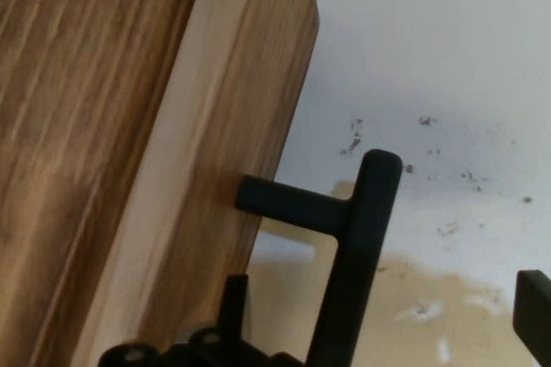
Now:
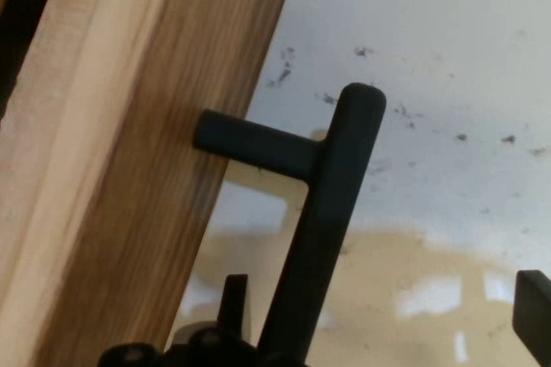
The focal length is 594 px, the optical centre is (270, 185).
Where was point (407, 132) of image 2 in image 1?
[473, 193]
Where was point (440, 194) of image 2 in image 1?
[507, 250]
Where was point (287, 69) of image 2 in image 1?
[356, 138]
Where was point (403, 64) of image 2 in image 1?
[465, 130]
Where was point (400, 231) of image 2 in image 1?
[472, 285]
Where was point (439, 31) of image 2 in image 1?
[497, 99]
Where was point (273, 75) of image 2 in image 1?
[343, 144]
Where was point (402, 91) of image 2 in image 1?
[466, 155]
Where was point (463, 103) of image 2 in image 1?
[524, 165]
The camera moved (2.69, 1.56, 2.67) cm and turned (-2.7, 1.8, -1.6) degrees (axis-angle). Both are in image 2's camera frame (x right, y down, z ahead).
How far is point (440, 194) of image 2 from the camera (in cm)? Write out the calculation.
Same point in image 1: (507, 250)
Lens distortion: small
With the camera's turn undone = (507, 250) rotated by (2.7, -1.8, 1.6) degrees = (483, 227)
Disparity in x = 483 − 440 = 43 px
Pixels from centre = 483 − 270 = 213 px
Depth = (focal length × move right − pixels from centre × move ahead) / disparity = (594 × 2.69 − 213 × 2.67) / 43 = (1597.86 − 568.71) / 43 = 1029.15 / 43 = 23.9 cm
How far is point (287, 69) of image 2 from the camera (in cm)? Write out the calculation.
Same point in image 1: (356, 138)
Lens distortion: small
With the camera's turn undone = (356, 138) rotated by (2.7, -1.8, 1.6) degrees = (339, 112)
Disparity in x = 339 − 287 = 52 px
Pixels from centre = 339 − 270 = 69 px
Depth = (focal length × move right − pixels from centre × move ahead) / disparity = (594 × 2.69 − 69 × 2.67) / 52 = (1597.86 − 184.23) / 52 = 1413.63 / 52 = 27.2 cm
